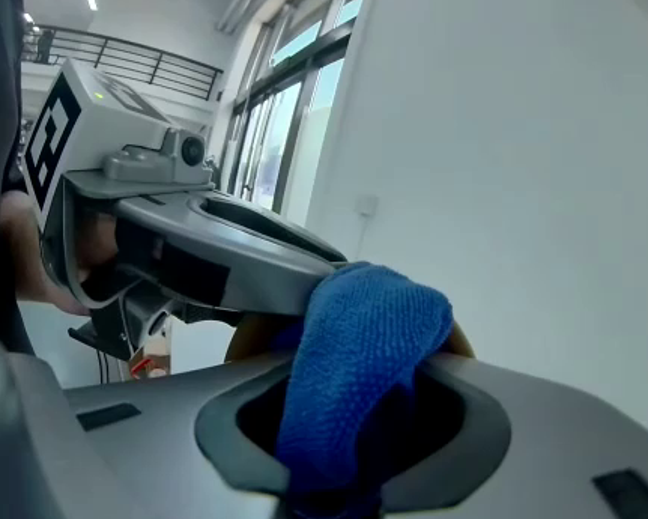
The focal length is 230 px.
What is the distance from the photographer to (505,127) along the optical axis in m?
0.443

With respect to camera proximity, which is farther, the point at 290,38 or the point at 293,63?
the point at 290,38

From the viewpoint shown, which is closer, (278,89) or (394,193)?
(394,193)

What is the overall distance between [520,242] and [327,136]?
3.084ft

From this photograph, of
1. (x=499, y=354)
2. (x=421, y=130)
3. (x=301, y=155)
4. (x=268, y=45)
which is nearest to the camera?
(x=499, y=354)

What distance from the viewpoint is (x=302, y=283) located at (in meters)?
0.101

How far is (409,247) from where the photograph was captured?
28.08 inches

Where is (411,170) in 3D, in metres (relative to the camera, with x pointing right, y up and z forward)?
(0.292, 0.301, 0.695)

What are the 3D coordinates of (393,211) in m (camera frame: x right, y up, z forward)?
(0.242, 0.168, 0.759)

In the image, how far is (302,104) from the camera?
173.4 centimetres

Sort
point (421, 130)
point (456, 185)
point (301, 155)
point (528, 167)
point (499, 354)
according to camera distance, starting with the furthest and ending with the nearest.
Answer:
point (301, 155), point (421, 130), point (456, 185), point (499, 354), point (528, 167)

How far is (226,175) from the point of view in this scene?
3.306m

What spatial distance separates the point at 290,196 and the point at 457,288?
1610mm

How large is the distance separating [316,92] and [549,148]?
1.890 m

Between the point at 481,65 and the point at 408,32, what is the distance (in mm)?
428

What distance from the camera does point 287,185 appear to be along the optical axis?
1917mm

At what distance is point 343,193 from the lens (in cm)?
95.4

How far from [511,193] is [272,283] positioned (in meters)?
0.648

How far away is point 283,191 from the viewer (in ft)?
6.360

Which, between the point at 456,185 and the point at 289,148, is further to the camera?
the point at 289,148

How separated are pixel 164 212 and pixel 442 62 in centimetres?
94.2

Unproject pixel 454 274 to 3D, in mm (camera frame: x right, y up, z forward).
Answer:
(376, -50, 594)

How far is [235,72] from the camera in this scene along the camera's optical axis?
320.7 centimetres
